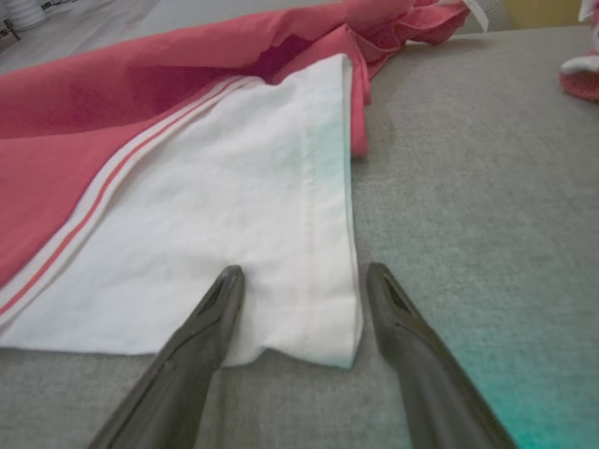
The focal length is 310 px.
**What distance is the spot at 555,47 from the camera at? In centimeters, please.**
18.9

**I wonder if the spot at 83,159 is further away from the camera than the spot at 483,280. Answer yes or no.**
yes

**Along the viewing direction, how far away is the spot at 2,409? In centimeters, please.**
8.5

